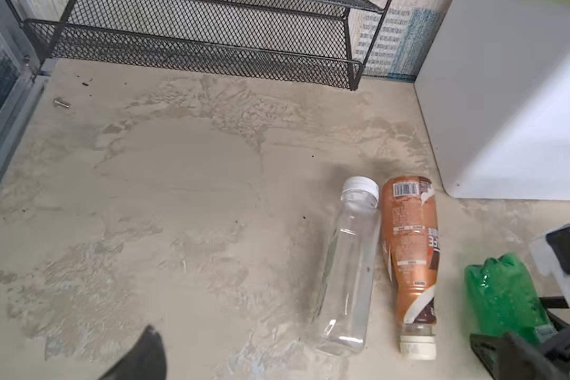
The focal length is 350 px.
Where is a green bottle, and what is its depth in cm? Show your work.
Position in the image: (498, 282)
Opposite edges: (477, 317), (535, 290)
Size in pixels = √((535 - 477)² + (317 - 290)²) = 64 px
Actual size ≈ 6.3 cm
Distance = focal length × actual size / size in pixels = 350 × 6.3 / 64 = 34.5 cm
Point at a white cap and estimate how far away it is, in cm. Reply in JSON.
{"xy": [418, 348], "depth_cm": 31.6}
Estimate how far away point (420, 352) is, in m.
0.314
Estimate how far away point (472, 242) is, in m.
0.423
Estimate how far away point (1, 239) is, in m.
0.324
